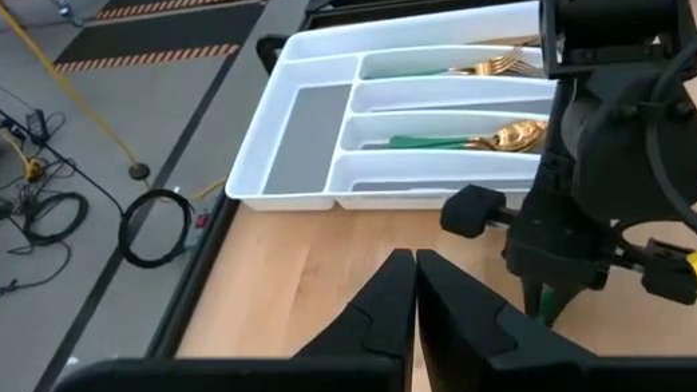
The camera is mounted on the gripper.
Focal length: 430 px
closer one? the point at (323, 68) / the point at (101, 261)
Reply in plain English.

Pretty sure it's the point at (323, 68).

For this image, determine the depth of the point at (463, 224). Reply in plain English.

Looks like 13.5 inches.

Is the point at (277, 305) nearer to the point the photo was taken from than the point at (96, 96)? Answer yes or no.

yes

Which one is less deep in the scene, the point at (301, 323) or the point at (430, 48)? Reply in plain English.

The point at (301, 323).

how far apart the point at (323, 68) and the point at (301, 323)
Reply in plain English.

About 14.3 inches, straight-line.

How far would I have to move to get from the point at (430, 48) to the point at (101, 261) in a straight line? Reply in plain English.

About 67.6 inches, straight-line.

